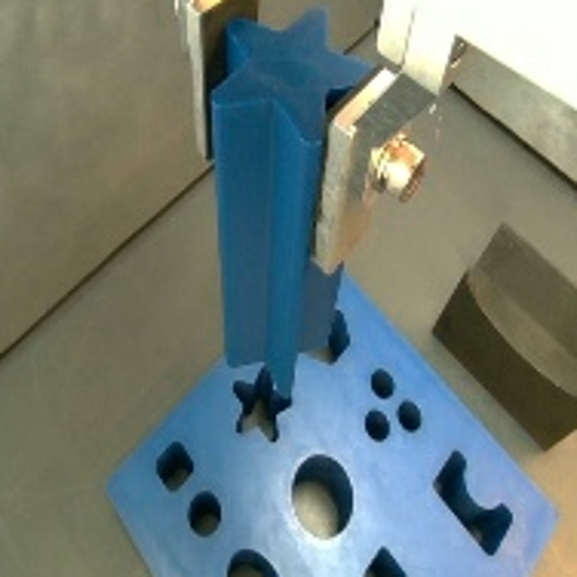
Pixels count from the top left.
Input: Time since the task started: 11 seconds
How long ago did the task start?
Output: 11 seconds ago
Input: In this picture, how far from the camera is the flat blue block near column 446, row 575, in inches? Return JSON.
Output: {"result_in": 12.9}
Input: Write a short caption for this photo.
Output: A gripper holds a tall blue star-shaped peg above a blue board with cut-out holes.
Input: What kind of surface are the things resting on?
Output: A plain grey surface
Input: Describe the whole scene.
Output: Two metal gripper fingers hold a long blue peg with a star-shaped cross-section. Below it is a blue board with holes of various shapes, including a star and several circles. A dark block with a curved cut-out sits to the right on the grey surface.
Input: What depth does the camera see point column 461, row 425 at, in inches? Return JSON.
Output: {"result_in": 14.7}
